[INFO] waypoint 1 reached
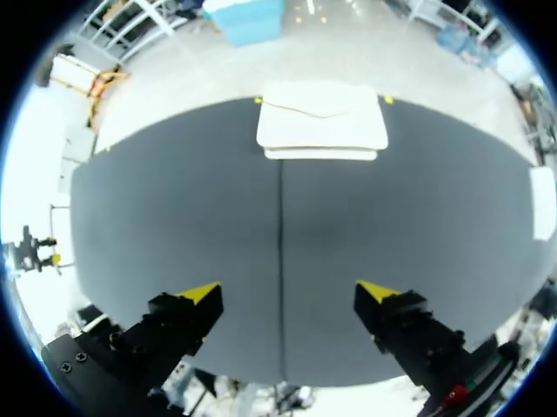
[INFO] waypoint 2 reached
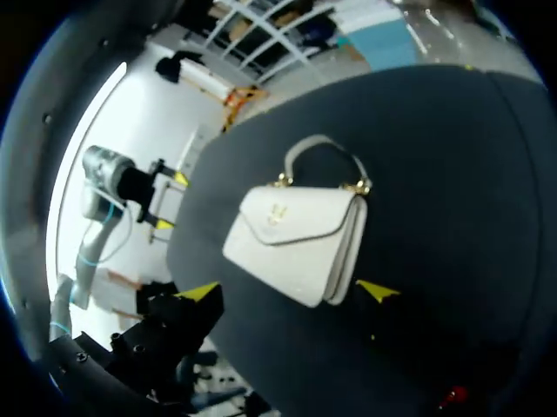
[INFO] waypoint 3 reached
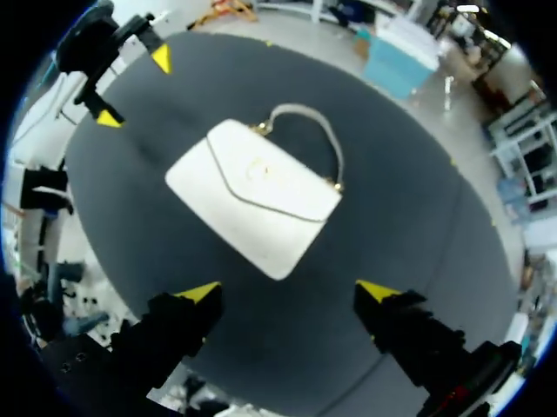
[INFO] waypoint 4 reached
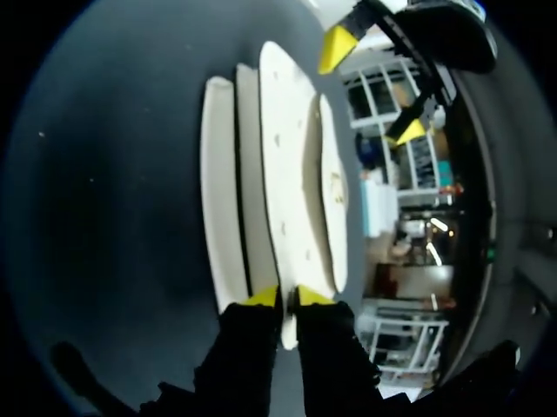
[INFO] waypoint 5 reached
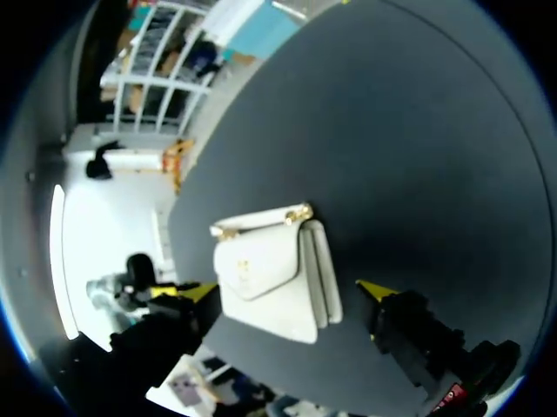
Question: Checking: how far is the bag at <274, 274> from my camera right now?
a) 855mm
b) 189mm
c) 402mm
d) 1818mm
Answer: b

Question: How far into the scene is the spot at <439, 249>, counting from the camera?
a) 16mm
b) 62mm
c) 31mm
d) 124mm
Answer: d

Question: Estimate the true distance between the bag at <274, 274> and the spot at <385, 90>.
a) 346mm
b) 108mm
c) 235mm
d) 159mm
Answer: c

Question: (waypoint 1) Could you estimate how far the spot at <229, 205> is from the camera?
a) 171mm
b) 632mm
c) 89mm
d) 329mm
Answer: d

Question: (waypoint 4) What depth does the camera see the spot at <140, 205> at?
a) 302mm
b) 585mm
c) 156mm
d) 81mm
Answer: d

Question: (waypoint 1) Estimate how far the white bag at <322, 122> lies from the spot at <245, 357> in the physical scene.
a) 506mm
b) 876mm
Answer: a

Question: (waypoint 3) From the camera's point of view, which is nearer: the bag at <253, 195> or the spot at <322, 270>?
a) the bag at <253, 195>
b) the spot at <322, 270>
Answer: a

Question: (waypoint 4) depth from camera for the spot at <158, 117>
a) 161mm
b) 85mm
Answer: b

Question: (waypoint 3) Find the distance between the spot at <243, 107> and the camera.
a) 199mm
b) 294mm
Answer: b

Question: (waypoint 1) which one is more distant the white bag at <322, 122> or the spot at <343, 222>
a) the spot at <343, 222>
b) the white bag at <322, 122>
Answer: a

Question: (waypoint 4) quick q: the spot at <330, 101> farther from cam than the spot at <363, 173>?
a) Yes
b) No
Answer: b

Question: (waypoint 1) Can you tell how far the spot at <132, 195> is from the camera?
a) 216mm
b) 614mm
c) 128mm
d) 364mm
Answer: d

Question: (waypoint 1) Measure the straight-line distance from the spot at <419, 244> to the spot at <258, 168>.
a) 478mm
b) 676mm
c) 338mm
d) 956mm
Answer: c

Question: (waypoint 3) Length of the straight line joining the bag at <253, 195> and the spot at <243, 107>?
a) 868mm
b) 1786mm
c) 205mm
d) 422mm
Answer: c

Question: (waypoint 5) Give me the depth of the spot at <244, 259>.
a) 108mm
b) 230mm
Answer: b

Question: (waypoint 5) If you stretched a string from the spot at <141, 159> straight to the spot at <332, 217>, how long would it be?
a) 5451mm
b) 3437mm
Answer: b

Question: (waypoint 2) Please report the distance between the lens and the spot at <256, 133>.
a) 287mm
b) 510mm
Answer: b

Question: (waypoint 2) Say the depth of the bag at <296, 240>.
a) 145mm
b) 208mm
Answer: b

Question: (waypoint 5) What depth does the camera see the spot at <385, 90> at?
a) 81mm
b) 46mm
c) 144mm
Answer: c

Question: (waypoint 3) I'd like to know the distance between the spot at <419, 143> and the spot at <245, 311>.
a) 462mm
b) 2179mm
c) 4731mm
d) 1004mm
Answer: a

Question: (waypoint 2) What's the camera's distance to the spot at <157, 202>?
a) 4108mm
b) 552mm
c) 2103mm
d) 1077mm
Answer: c

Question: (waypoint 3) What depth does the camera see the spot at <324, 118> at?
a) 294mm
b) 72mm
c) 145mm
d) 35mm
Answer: a

